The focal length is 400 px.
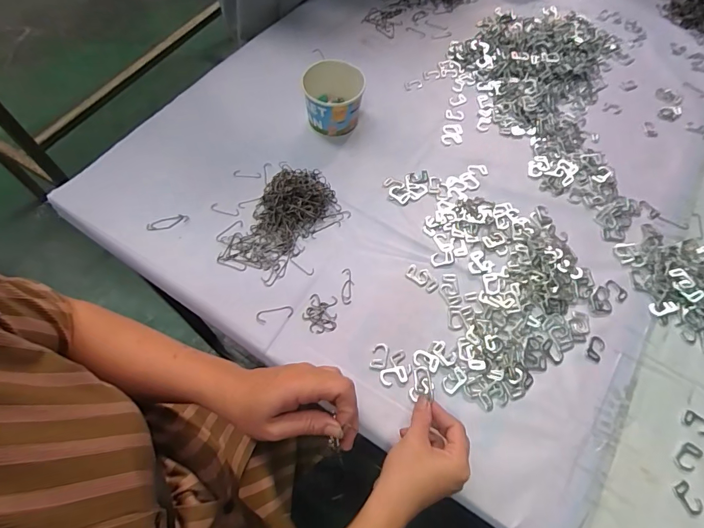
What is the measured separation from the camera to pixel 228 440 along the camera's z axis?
474 millimetres

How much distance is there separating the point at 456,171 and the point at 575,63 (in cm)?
32.7

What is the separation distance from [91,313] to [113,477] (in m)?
0.177

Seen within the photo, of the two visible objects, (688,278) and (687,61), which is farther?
(687,61)

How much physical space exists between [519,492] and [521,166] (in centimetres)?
45.1

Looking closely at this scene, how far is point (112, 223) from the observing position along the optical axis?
0.549 m

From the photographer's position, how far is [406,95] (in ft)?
2.276

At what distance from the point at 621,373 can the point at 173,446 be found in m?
0.507

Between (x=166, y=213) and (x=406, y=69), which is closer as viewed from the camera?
(x=166, y=213)

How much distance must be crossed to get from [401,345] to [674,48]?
0.808 metres

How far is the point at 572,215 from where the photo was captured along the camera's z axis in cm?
58.6

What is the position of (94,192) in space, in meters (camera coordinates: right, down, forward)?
(-0.373, -0.104, 0.584)

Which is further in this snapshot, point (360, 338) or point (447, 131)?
point (447, 131)

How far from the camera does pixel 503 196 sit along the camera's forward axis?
0.594 m

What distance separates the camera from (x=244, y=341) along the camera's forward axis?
48.1 centimetres

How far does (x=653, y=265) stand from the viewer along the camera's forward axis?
0.543 meters

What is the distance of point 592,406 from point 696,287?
0.727 feet

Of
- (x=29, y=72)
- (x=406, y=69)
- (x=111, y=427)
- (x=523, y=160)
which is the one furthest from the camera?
(x=29, y=72)

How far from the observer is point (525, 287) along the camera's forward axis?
521 mm

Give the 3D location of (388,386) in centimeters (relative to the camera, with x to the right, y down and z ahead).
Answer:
(4.2, 14.2, 46.7)

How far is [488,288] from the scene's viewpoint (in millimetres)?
525

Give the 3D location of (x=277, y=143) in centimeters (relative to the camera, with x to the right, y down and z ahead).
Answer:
(-11.9, -19.0, 63.7)

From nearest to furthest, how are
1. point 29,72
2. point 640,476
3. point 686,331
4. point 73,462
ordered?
point 73,462
point 640,476
point 686,331
point 29,72
